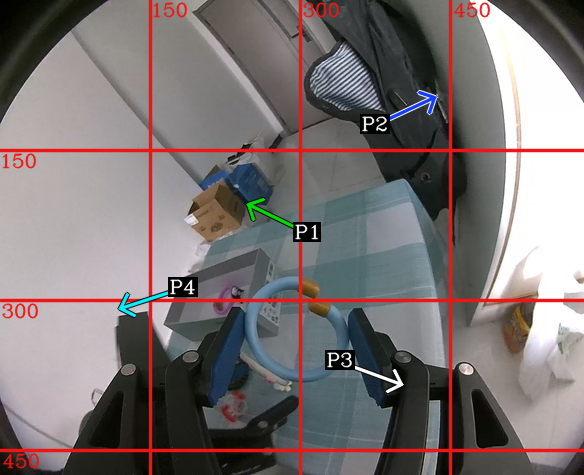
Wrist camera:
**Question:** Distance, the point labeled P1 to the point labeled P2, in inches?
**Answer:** approximately 47.4 in

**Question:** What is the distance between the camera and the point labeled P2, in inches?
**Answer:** approximately 9.3 in

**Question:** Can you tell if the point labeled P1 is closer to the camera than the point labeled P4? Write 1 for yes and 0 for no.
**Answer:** 0

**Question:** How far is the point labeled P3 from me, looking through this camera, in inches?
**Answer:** approximately 2.4 in

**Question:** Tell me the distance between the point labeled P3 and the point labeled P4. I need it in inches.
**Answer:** approximately 45.5 in

